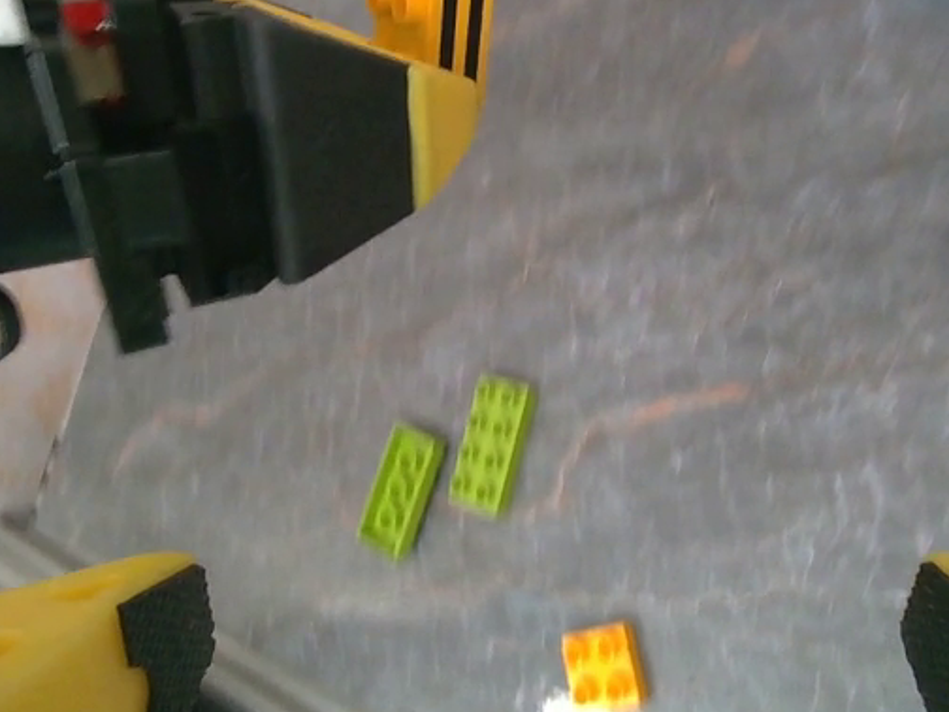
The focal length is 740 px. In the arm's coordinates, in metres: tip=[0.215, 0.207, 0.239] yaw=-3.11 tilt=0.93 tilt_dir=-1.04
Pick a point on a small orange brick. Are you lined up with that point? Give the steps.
Small orange brick: at (603, 665)
Where the gripper would land if lowered vertically: (884, 567)
Error right in the picture ~ -0.115 m
Error up in the picture ~ -0.039 m
Picture right, in the arm's axes = (cos(yaw), sin(yaw)) = (cos(-3.11), sin(-3.11)) = (-1.000, -0.032)
Picture up, in the arm's axes = (-sin(yaw), cos(yaw)) = (0.032, -1.000)
Move = error right * picture right + error up * picture up = -0.115 * (-1.000, -0.032) + (-0.039) * (0.032, -1.000) = (0.114, 0.043) m
New position = tip + move = (0.215, 0.207) + (0.114, 0.043) = (0.329, 0.250) m
Distance to move = sqrt(0.114**2 + 0.043**2) = 0.122 m
Lined up (within 0.02 m)? 0.122 >= 0.02, so no
